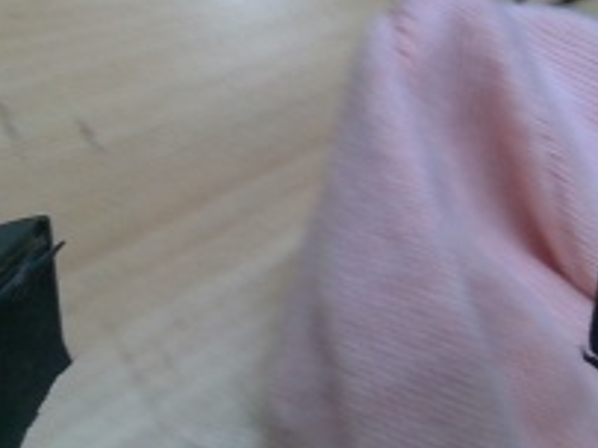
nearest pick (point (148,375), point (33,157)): Point (148,375).
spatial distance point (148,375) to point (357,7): 0.16 m.
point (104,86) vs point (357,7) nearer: Point (104,86).
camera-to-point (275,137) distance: 0.21 m.
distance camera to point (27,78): 0.21 m.
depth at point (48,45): 0.21 m.
